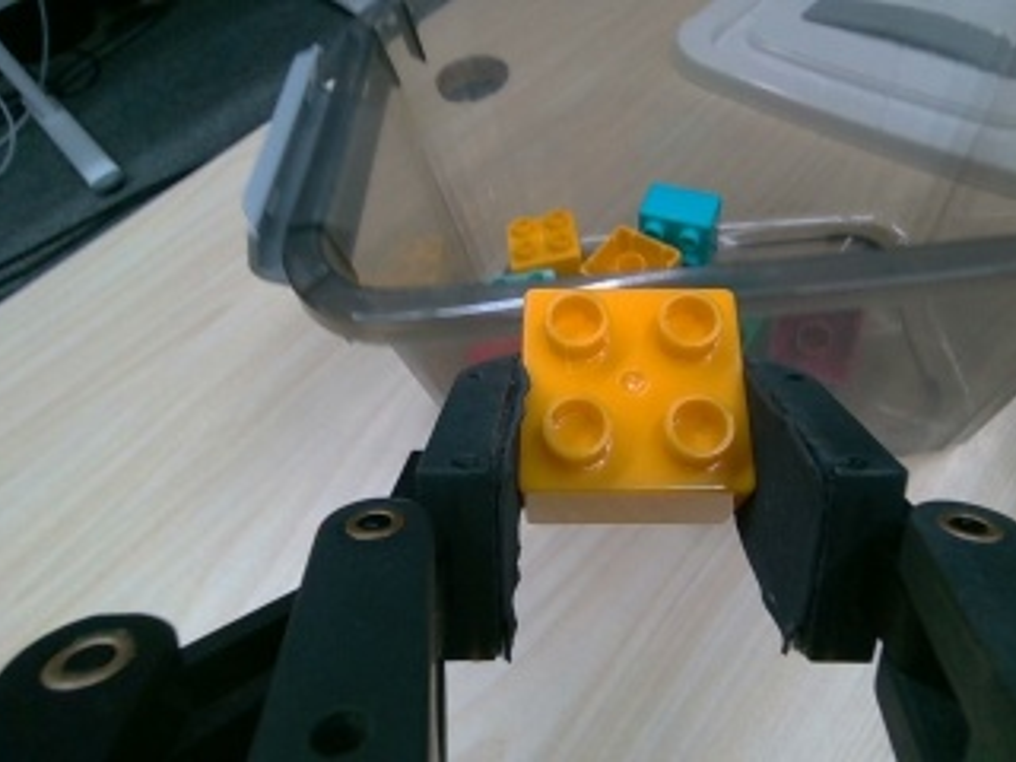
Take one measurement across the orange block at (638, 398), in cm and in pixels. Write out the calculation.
Actual size ~ 3.7 cm
Endpoints: (638, 290), (638, 522)
Size in pixels = 522 - 290 = 232 px
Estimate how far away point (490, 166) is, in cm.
29.8
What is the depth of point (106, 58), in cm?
180.9
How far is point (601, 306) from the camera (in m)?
0.10
